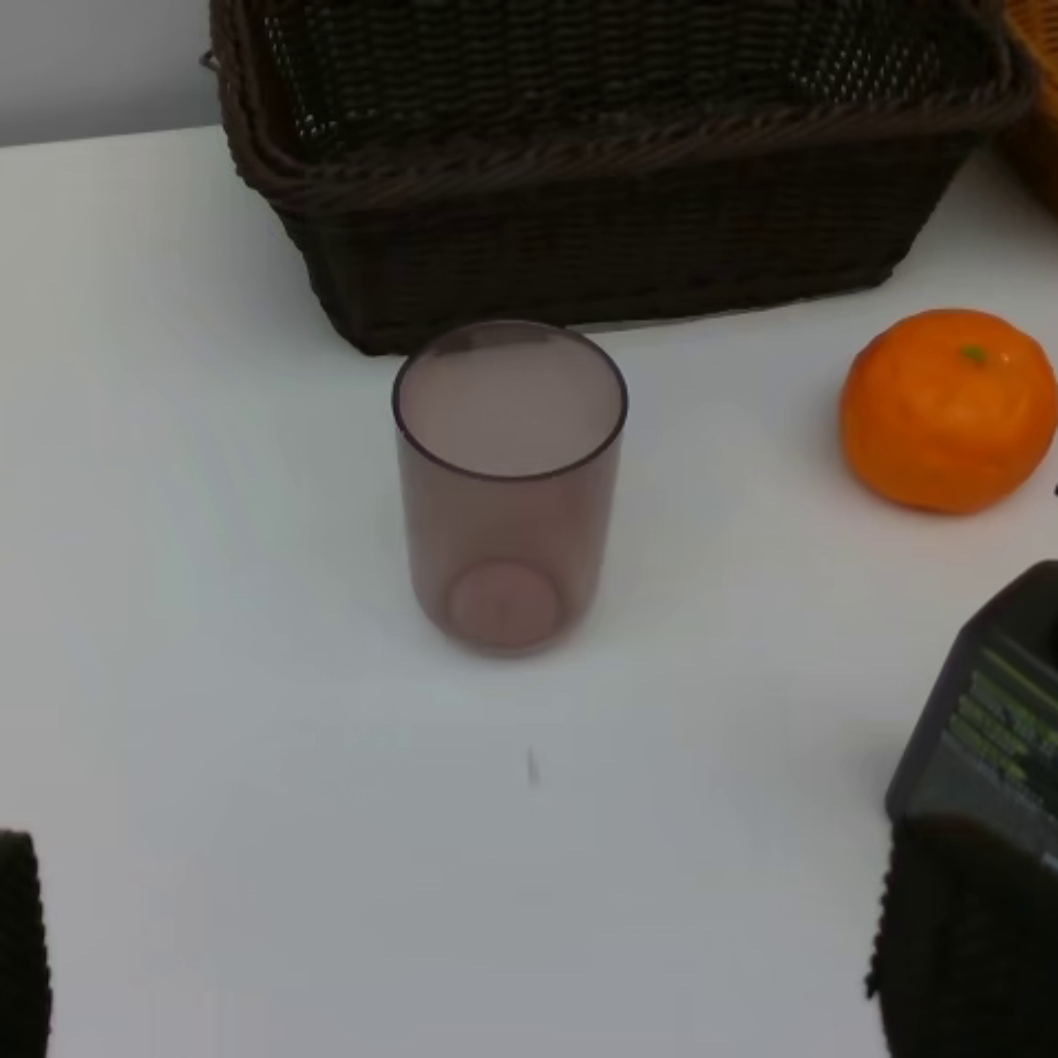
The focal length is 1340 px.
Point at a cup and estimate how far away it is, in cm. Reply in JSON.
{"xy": [511, 484], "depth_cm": 37.6}
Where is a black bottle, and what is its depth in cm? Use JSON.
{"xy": [1030, 729], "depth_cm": 33.8}
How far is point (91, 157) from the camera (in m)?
0.655
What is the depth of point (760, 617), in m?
0.465
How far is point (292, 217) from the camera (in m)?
0.494
